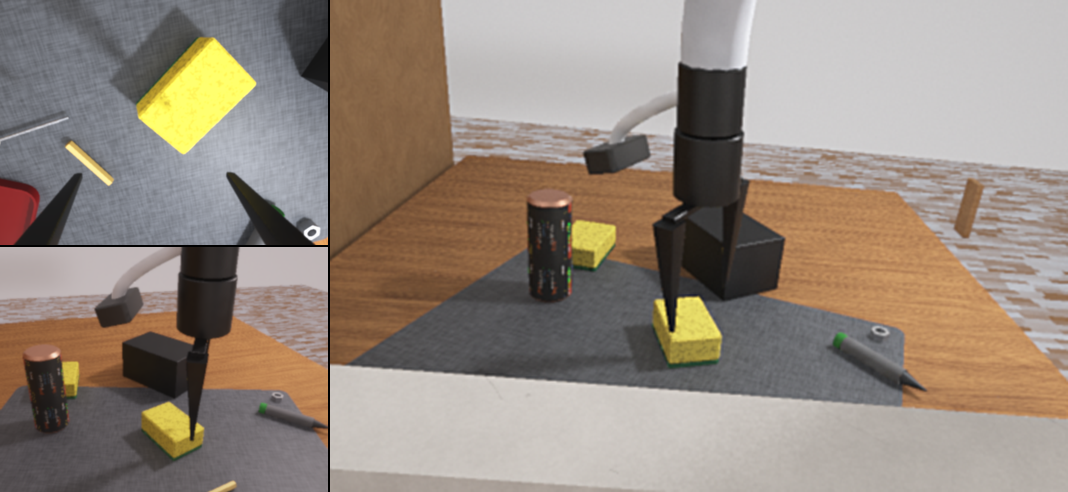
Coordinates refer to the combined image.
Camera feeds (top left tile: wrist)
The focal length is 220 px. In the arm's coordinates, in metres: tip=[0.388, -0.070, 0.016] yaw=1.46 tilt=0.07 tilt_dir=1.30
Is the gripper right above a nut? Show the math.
Nut: at (309, 228)
Where the gripper would land: (143, 127)
Offset right in the picture ≈ 0.202 m
Offset up in the picture ≈ -0.139 m
Picture right, in the arm's axes = (cos(yaw), sin(yaw)) = (cos(1.46), sin(1.46)) = (0.111, 0.994)
Picture up, in the arm's axes = (-sin(yaw), cos(yaw)) = (-0.994, 0.111)
Move = offset right × picture right + offset up × picture up = 0.202 × (0.111, 0.994) + (-0.139) × (-0.994, 0.111) = (0.161, 0.185) m
Target = tip + move = (0.388, -0.070) + (0.161, 0.185) = (0.549, 0.115) m
Length of the move = √(0.161² + 0.185²) = 0.245 m
Lined up (within 0.02 m)? 0.245 ≥ 0.02, so no
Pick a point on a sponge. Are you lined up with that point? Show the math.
Sponge: at (194, 93)
Where the gripper would land: (143, 127)
Offset right in the picture ≈ 0.039 m
Offset up in the picture ≈ 0.045 m
Picture right, in the arm's axes = (cos(yaw), sin(yaw)) = (cos(1.46), sin(1.46)) = (0.111, 0.994)
Picture up, in the arm's axes = (-sin(yaw), cos(yaw)) = (-0.994, 0.111)
Move = offset right × picture right + offset up × picture up = 0.039 × (0.111, 0.994) + 0.045 × (-0.994, 0.111) = (-0.040, 0.044) m
Target = tip + move = (0.388, -0.070) + (-0.040, 0.044) = (0.348, -0.026) m
Length of the move = √((-0.040)² + 0.044²) = 0.059 m
Lined up (within 0.02 m)? 0.059 ≥ 0.02, so no
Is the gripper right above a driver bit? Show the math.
Driver bit: at (89, 162)
Where the gripper would land: (143, 127)
Offset right in the picture ≈ -0.055 m
Offset up in the picture ≈ -0.033 m
Picture right, in the arm's axes = (cos(yaw), sin(yaw)) = (cos(1.46), sin(1.46)) = (0.111, 0.994)
Picture up, in the arm's axes = (-sin(yaw), cos(yaw)) = (-0.994, 0.111)
Move = offset right × picture right + offset up × picture up = -0.055 × (0.111, 0.994) + (-0.033) × (-0.994, 0.111) = (0.027, -0.058) m
Target = tip + move = (0.388, -0.070) + (0.027, -0.058) = (0.415, -0.128) m
Length of the move = √(0.027² + (-0.058)²) = 0.064 m
Lined up (within 0.02 m)? 0.064 ≥ 0.02, so no
